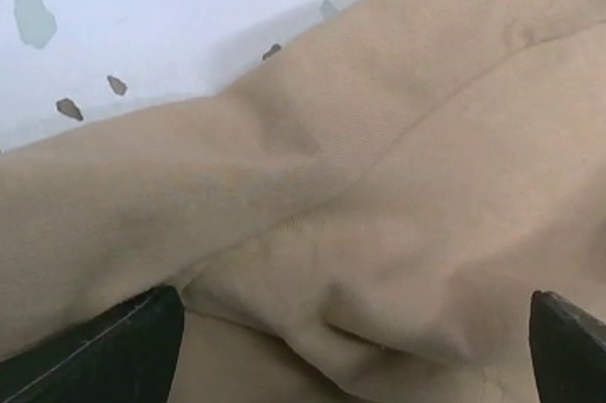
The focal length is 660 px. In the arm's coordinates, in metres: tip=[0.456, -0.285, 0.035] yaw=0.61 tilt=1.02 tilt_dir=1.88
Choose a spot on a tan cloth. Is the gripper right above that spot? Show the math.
Tan cloth: at (543, 116)
Spot straight below the gripper: (339, 303)
Error right in the image: about 0.070 m
Error up in the image: about 0.055 m
Image right, in the arm's axes = (cos(yaw), sin(yaw)) = (cos(0.61), sin(0.61)) = (0.820, 0.573)
Image up, in the arm's axes = (-sin(yaw), cos(yaw)) = (-0.573, 0.820)
Move = error right * image right + error up * image up = 0.070 * (0.820, 0.573) + 0.055 * (-0.573, 0.820) = (0.026, 0.085) m
Goal = tip + move = (0.456, -0.285) + (0.026, 0.085) = (0.482, -0.200) m
Distance to move = sqrt(0.026^2 + 0.085^2) = 0.089 m
Lined up (within 0.02 m)? 0.089 >= 0.02, so no
